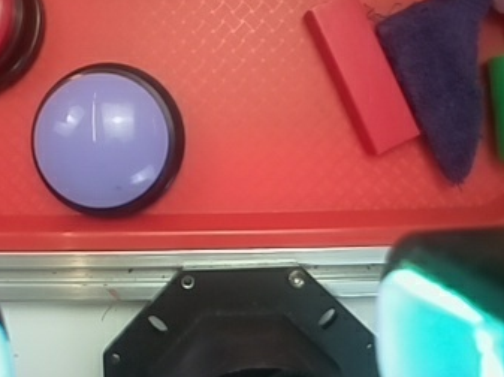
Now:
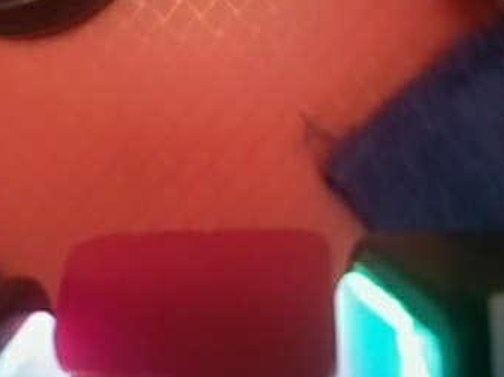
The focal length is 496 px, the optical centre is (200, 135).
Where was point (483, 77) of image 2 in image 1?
[458, 1]
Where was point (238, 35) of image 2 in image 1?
out of view
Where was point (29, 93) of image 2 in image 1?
[212, 6]
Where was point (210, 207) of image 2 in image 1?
[307, 79]
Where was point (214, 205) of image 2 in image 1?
[310, 78]
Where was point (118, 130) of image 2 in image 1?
[259, 30]
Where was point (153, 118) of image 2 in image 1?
[279, 26]
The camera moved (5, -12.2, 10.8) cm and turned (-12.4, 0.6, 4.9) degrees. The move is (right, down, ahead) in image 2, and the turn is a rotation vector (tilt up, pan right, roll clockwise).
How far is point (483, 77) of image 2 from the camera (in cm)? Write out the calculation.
Match in image 1: (458, 1)
Lens distortion: too large to triangulate
Estimated depth ≈ 13.2 cm
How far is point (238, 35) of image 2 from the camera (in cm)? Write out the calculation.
Match in image 1: out of view, so can't triangulate
Estimated depth ≈ 15.6 cm
